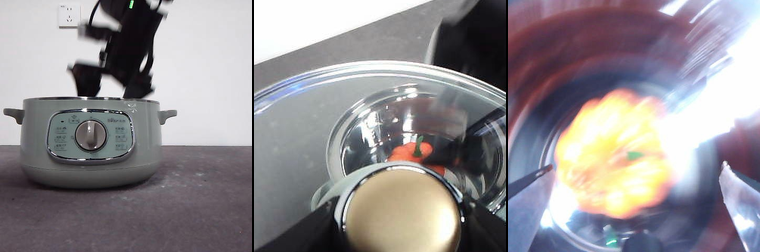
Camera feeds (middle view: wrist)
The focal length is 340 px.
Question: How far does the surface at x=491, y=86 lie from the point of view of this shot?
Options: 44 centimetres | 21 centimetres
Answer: 21 centimetres

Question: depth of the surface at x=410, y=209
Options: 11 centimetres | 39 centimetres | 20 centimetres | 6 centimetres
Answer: 11 centimetres

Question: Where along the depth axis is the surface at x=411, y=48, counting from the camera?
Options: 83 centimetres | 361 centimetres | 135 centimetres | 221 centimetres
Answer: 83 centimetres

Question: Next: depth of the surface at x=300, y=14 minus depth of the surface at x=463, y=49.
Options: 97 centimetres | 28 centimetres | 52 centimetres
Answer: 52 centimetres

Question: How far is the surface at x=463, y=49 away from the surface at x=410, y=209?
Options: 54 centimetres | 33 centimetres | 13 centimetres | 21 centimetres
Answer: 21 centimetres

